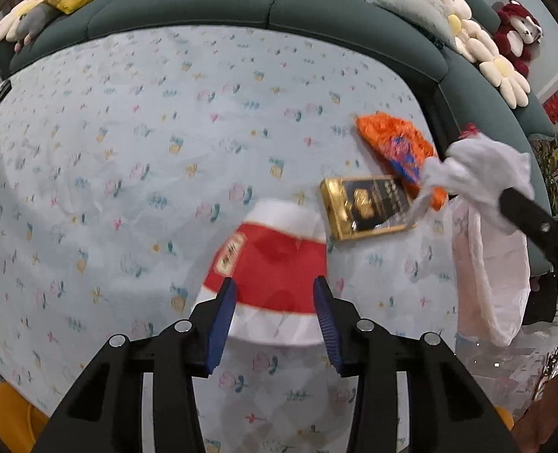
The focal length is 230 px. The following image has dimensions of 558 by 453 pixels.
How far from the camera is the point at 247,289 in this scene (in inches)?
5.52

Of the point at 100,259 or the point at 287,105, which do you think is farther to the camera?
the point at 287,105

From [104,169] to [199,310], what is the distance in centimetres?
18.2

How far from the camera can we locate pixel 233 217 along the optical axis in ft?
0.60

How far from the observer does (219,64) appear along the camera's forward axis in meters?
0.24

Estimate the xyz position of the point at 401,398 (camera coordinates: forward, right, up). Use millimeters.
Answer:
(159, 124, -173)

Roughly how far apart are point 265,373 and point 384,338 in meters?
0.12

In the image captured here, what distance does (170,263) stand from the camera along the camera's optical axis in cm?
16.2

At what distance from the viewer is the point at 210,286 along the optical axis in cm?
14.3

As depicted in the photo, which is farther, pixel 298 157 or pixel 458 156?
pixel 298 157

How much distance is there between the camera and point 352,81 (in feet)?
0.89

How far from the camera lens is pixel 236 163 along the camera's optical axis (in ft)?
0.65

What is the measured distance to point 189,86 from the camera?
8.57 inches

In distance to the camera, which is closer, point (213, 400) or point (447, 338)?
point (213, 400)

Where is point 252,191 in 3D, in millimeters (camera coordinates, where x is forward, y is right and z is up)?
(192, -22, 30)

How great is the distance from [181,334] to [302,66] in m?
0.33

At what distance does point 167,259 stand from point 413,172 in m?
0.26

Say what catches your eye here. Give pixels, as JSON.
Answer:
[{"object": "red cup", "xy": [269, 267]}]
